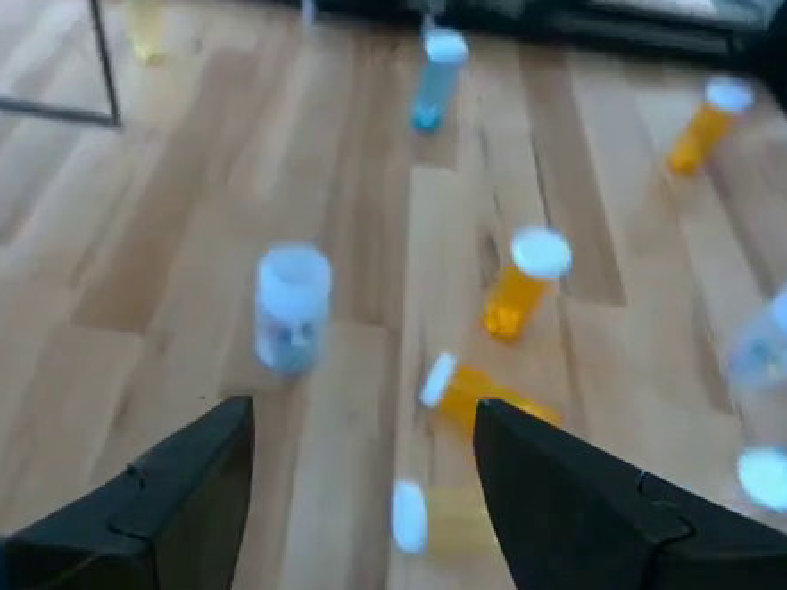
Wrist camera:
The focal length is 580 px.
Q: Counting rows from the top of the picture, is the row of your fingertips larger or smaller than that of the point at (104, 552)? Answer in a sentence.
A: The row number is smaller for the fingertips.
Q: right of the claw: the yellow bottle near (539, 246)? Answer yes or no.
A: Yes.
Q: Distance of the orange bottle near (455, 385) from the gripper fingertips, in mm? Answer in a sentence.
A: From the fingertips, the distance to the orange bottle near (455, 385) comes to 168 millimetres.
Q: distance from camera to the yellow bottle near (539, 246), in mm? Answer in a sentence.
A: Measured from the camera, the yellow bottle near (539, 246) is 272 millimetres away.
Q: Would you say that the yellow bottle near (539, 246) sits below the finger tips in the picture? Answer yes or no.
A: No.
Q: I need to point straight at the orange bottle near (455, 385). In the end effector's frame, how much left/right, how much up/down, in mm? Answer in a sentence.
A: The sideways and vertical offset from the gripper's axis to the orange bottle near (455, 385) is 51 millimetres right and 63 millimetres down.
